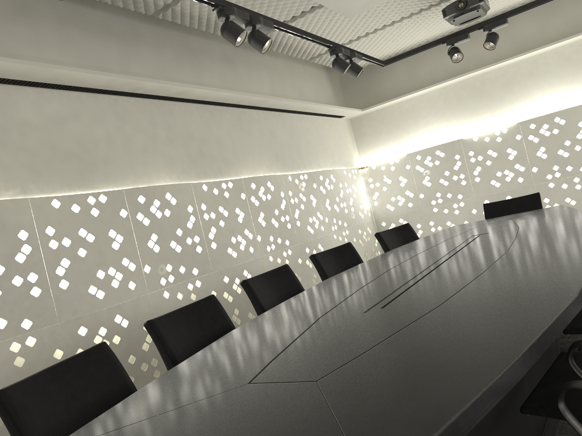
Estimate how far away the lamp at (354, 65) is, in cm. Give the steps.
Edges: (356, 52), (354, 78)
Actual size ≈ 19.1 cm
Size in the image = sqrt((356 - 354)^2 + (78 - 52)^2) = 26 px
Focal length ≈ 500 px
Distance from the camera = focal length * actual size / size in the image = 500 * 19.1 / 26 = 367.3 cm
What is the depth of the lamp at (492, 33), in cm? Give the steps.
Edges: (505, 17), (487, 50)
Actual size ≈ 28.0 cm
Size in the image = sqrt((505 - 487)^2 + (50 - 17)^2) = 38 px
Distance from the camera = focal length * actual size / size in the image = 500 * 28.0 / 38 = 368.4 cm
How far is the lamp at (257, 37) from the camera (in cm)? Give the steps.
Edges: (260, 16), (260, 52)
Actual size ≈ 19.1 cm
Size in the image = 52 - 16 = 36 px
Distance from the camera = focal length * actual size / size in the image = 500 * 19.1 / 36 = 265.3 cm
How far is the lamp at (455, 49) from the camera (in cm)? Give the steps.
Edges: (458, 35), (458, 62)
Actual size ≈ 20.9 cm
Size in the image = 62 - 35 = 27 px
Distance from the camera = focal length * actual size / size in the image = 500 * 20.9 / 27 = 387.0 cm
